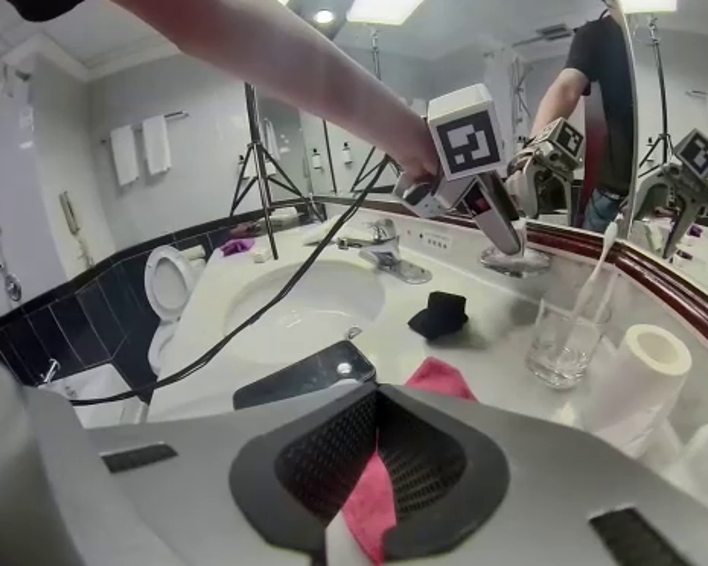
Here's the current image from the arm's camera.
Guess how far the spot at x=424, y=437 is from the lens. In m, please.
0.067 m
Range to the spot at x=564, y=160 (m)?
0.277 m
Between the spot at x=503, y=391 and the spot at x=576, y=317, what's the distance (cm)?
11.9 cm
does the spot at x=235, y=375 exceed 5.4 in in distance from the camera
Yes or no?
yes
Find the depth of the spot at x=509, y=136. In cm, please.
155.0 cm
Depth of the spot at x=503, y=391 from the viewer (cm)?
20.8 cm
